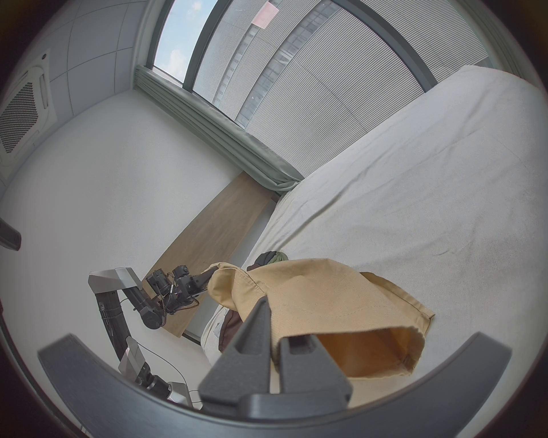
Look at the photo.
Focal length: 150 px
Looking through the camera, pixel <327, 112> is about 0.944 meters away.
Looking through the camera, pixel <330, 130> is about 1.026 meters away.
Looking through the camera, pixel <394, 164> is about 0.414 meters away.
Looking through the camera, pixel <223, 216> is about 1.157 meters away.
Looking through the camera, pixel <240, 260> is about 1.109 meters away.
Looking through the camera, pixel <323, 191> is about 0.778 meters away.
